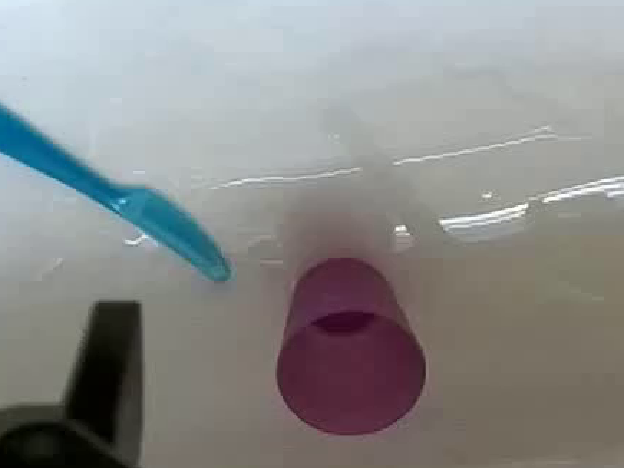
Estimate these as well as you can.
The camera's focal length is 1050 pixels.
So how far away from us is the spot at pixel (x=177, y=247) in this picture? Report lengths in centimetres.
about 59.9 centimetres
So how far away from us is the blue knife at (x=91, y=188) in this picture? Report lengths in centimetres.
about 58.3 centimetres
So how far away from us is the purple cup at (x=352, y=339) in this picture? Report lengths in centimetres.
about 55.4 centimetres
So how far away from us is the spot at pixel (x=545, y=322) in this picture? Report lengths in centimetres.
about 63.3 centimetres
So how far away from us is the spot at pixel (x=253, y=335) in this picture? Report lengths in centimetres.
about 62.7 centimetres
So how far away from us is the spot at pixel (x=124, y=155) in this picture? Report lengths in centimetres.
about 57.7 centimetres
